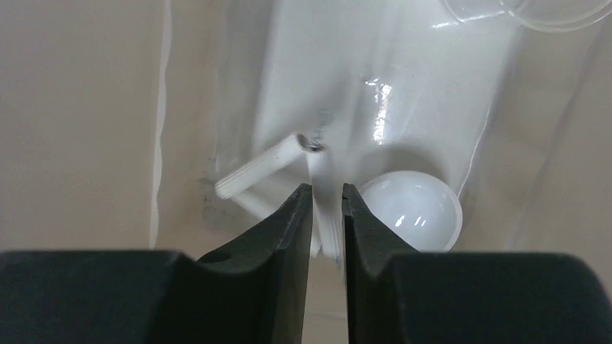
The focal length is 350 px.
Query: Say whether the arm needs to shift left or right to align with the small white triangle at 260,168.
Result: left
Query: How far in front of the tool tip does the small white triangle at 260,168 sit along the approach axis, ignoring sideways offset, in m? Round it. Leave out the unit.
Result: 0.03
